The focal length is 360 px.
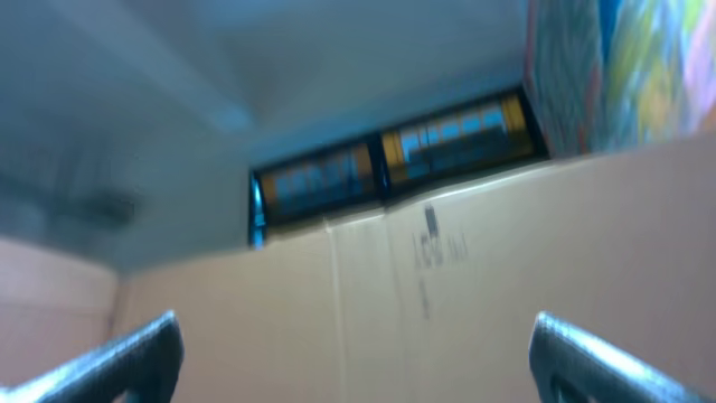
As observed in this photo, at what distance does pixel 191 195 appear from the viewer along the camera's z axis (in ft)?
7.08

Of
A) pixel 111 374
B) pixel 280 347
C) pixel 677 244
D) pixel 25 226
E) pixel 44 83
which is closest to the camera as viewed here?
pixel 111 374

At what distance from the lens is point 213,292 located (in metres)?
0.67

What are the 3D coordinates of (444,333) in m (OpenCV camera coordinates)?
(0.121, 0.178, 0.485)

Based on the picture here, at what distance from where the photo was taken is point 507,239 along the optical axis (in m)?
0.49

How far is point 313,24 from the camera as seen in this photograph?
56.39 inches

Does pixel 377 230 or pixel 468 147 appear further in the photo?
pixel 468 147

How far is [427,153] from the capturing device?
73.43 inches

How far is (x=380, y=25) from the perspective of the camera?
148.1cm

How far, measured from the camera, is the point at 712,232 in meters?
0.41

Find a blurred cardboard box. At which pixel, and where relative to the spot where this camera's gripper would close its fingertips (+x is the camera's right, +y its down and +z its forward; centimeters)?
[448, 280], offset (13.1, 7.7, 41.2)

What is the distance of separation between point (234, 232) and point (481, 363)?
1.73 meters

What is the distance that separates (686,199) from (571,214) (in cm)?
12.1

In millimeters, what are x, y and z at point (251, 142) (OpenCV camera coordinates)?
(-569, -315, 1995)

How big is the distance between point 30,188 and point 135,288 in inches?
64.35

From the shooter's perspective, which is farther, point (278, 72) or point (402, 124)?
point (402, 124)

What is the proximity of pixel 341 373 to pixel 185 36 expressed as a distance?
1373 mm

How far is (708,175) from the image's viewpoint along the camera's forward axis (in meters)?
0.43
